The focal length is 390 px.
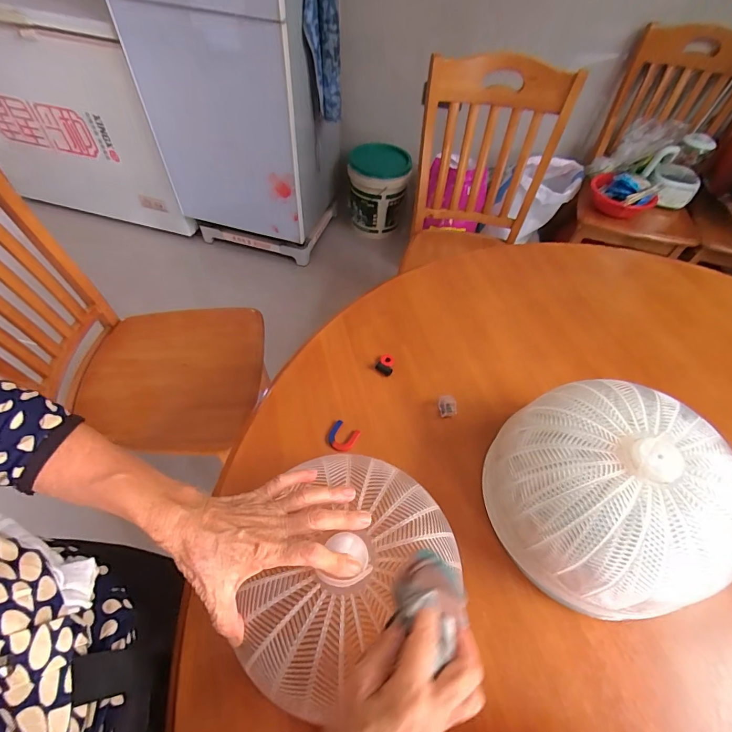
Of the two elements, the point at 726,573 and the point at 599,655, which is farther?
the point at 599,655

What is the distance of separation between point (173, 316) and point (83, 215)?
1.38 m

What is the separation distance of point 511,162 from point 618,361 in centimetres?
91.5

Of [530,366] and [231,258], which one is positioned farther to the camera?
[231,258]

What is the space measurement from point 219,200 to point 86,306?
0.91 meters

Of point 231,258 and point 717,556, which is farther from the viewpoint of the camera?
point 231,258

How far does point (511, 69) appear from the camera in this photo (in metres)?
1.05

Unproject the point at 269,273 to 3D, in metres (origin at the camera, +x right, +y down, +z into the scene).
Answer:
(-0.480, -0.461, 1.926)

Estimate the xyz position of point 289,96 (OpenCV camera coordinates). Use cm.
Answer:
(-23.3, -82.3, 118.1)

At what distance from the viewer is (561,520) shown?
0.37 m

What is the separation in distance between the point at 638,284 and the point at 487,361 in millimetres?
359

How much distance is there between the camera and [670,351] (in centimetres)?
65.0

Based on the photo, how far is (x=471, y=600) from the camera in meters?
0.43

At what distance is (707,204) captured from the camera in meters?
1.52

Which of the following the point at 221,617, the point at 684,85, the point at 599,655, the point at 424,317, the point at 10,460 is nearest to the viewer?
the point at 10,460

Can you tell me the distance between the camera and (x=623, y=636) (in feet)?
1.34

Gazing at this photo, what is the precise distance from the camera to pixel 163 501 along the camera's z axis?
0.31m

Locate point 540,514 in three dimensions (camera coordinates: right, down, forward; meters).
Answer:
(0.174, 0.148, 0.385)

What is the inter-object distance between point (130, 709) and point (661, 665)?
50.4 centimetres

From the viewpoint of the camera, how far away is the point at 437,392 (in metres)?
0.58

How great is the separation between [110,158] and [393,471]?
194.1 cm

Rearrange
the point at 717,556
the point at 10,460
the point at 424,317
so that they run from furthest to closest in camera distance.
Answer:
the point at 424,317 → the point at 717,556 → the point at 10,460

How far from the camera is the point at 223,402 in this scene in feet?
2.97
